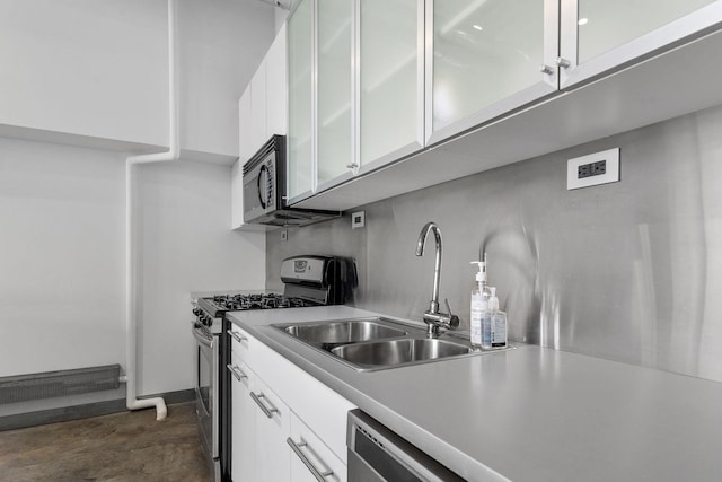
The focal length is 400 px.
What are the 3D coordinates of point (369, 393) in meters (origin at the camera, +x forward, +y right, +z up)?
(0.77, 0.02, -0.29)

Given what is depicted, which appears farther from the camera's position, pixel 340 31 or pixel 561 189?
pixel 340 31

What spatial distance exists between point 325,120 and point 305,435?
1211mm

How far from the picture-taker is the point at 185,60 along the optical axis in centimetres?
306

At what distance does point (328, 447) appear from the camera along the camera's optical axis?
0.92 meters

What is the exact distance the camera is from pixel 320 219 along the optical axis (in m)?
2.51

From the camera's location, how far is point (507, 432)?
58 centimetres

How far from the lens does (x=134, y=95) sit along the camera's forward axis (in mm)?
2916

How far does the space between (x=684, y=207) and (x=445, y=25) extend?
2.32 feet

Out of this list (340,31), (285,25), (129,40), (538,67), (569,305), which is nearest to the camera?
(538,67)

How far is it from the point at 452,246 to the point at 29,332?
9.94ft

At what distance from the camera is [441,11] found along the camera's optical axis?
1.05m

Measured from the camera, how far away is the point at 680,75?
702mm

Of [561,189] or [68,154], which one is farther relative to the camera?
[68,154]

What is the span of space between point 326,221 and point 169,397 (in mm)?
2002

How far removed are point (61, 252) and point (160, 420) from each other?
141 centimetres

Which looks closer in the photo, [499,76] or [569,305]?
[499,76]

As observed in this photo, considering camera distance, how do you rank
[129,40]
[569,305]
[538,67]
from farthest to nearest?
[129,40], [569,305], [538,67]

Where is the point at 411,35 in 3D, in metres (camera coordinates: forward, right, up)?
(1.17, 0.15, 0.60)

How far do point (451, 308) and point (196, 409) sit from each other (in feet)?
7.14

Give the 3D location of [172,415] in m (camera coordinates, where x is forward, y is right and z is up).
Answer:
(2.98, -1.40, -1.29)

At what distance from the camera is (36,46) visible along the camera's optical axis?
260cm

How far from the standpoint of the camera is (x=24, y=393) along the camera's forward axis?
2742mm
